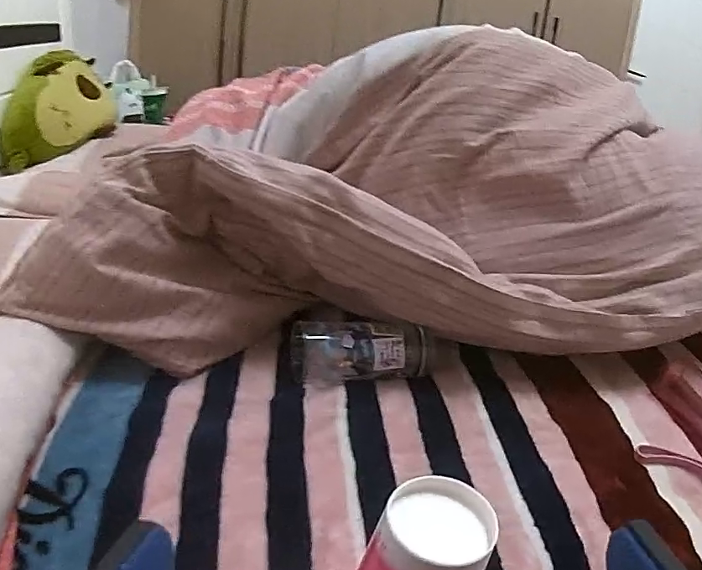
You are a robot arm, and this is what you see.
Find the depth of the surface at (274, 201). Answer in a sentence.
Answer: The photo places the surface at (274, 201) at a depth of 46.3 cm.
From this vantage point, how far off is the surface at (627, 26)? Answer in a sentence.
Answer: Seen from the camera, the surface at (627, 26) lies at a depth of 185.5 cm.
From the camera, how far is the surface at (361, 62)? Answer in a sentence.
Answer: Along the camera's viewing axis, the surface at (361, 62) is 63.4 cm out.
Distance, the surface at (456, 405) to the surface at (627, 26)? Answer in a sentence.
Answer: The 3D distance between the surface at (456, 405) and the surface at (627, 26) comes to 218.9 cm.
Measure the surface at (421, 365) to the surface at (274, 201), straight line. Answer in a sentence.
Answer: The distance of the surface at (421, 365) from the surface at (274, 201) is about 23.0 cm.
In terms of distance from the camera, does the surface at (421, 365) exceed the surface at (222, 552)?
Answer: Yes
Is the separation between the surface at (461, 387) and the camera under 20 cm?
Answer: No
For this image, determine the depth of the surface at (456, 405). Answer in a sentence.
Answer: The camera is separated from the surface at (456, 405) by 49.7 cm.
